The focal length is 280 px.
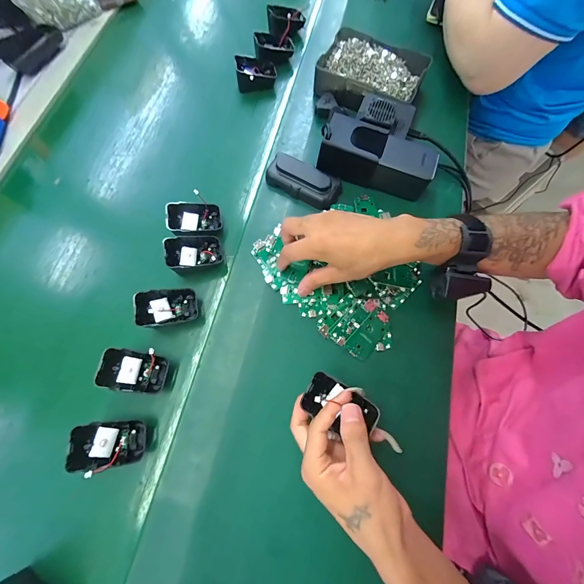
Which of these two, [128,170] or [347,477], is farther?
[128,170]

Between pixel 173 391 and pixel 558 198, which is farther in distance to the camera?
pixel 558 198

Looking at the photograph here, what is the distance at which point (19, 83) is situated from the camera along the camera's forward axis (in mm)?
505

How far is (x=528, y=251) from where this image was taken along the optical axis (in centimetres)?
30.8

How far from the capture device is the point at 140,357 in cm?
33.4

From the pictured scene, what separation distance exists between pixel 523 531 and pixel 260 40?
0.745 metres

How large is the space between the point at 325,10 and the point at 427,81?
0.243m

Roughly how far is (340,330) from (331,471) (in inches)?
5.88

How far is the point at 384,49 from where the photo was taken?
1.519 feet

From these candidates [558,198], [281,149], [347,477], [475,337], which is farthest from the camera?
[558,198]

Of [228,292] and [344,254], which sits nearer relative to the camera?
[344,254]

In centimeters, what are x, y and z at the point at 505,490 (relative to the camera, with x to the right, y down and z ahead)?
(22.9, 21.2, 30.5)

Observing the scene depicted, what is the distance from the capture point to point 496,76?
1.369 feet

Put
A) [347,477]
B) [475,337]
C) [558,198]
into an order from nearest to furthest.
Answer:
[347,477], [475,337], [558,198]

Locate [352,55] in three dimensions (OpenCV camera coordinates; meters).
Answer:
(0.101, -0.394, 0.473)

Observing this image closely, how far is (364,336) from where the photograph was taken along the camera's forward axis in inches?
13.56

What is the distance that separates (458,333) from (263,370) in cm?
36.7

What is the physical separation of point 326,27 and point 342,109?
0.212m

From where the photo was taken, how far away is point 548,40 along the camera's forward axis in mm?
375

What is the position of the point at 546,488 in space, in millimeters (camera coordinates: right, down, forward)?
(236, 182, 264)

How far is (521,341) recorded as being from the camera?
389 mm

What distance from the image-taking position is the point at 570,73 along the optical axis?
0.447m

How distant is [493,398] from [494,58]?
47.3 centimetres
